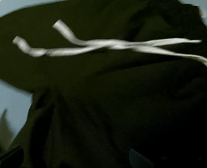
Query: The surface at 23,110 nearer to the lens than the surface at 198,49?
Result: Nope
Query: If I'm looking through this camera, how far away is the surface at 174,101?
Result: About 16.5 cm from the camera.
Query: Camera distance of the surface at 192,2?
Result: Maybe 25.8 cm.
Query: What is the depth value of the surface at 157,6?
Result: Roughly 26.1 cm.
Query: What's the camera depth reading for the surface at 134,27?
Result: That's 25.3 cm.
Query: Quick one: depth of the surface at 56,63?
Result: It's roughly 27.0 cm from the lens.
